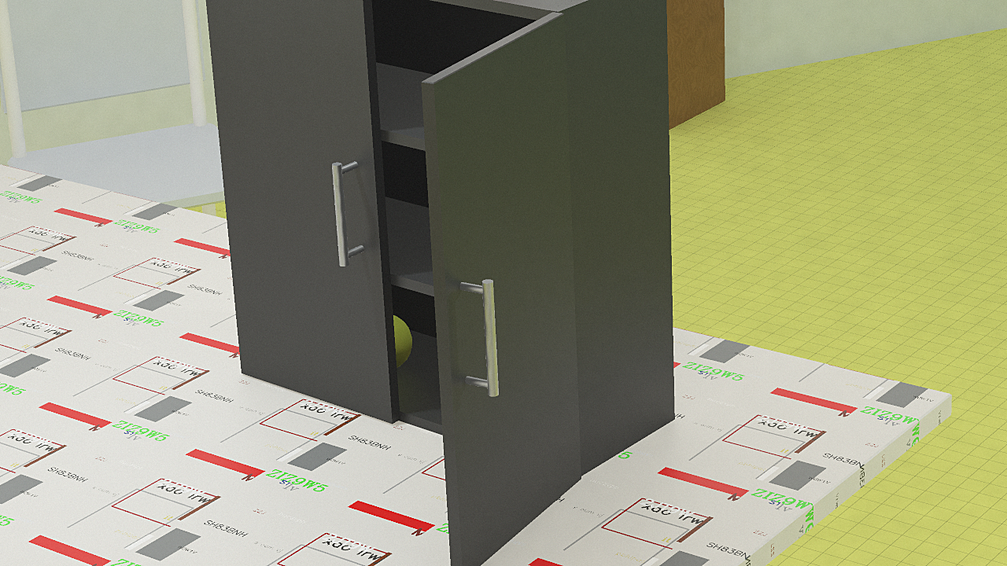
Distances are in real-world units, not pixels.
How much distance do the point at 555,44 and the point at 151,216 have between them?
3.940ft

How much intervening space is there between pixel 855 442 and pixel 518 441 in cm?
43.2

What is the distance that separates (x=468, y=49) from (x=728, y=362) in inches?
19.71

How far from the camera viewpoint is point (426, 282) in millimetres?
2702

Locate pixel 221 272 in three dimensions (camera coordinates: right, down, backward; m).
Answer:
(-0.386, -0.015, -3.264)

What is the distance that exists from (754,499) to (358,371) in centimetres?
51.0

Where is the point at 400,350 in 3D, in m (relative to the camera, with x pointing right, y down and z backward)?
(-0.124, 0.082, -2.876)

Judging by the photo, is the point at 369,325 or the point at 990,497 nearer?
the point at 369,325

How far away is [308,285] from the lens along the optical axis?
9.214 ft

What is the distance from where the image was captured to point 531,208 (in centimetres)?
244.1

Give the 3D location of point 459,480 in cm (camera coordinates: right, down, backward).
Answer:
(-4.4, 19.9, -240.1)

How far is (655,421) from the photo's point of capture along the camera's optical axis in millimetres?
2744

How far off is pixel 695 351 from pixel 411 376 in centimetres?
35.5

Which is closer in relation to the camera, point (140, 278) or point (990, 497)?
point (140, 278)

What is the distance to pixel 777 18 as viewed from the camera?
21.602ft

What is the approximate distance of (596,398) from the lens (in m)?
2.64

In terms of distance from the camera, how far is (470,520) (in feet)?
7.98

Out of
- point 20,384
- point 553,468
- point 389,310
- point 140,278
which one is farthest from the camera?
point 140,278

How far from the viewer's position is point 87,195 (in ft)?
11.73

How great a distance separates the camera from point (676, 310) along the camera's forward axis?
5.10 metres

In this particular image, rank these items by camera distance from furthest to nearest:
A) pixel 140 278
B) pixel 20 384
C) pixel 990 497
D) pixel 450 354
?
pixel 990 497, pixel 140 278, pixel 20 384, pixel 450 354

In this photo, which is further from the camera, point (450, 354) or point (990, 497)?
point (990, 497)

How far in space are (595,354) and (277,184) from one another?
0.45m
